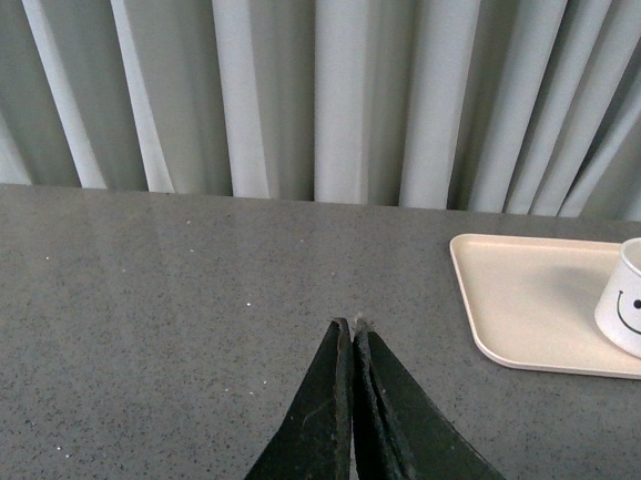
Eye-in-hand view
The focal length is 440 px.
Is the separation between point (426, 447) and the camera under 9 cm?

Yep.

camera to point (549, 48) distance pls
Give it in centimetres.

Approximately 52.7 cm.

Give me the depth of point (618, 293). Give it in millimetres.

Approximately 421 mm.

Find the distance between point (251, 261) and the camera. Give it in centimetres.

Approximately 54.5 cm.

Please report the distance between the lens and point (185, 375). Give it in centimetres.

Approximately 38.9 cm.

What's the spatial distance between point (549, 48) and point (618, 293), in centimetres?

Approximately 29.6 cm.

